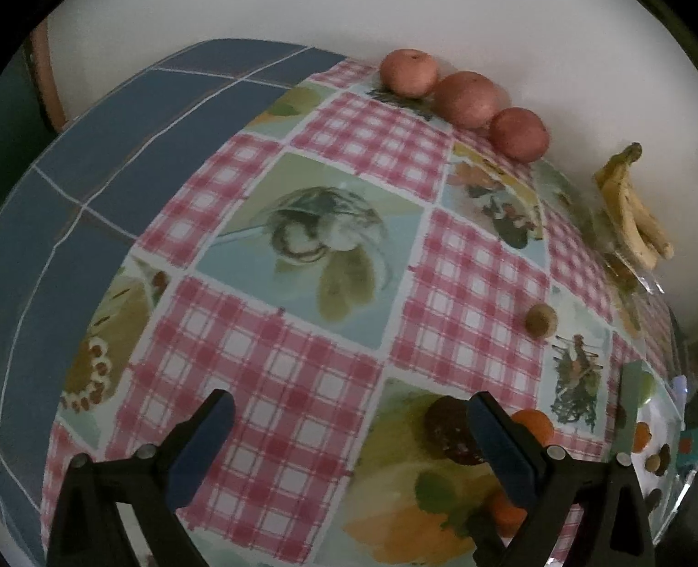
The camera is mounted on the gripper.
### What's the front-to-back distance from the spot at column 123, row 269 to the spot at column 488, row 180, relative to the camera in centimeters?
Approx. 10.5cm

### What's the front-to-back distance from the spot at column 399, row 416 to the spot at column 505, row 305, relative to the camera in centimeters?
Approx. 4.7cm

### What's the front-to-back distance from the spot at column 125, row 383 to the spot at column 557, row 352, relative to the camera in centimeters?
Approx. 7.0cm

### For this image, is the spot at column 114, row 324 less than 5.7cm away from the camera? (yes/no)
No

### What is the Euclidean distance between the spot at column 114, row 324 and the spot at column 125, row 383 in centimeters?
Approx. 3.6cm

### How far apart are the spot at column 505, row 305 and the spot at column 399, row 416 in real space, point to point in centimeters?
Approx. 11.5cm

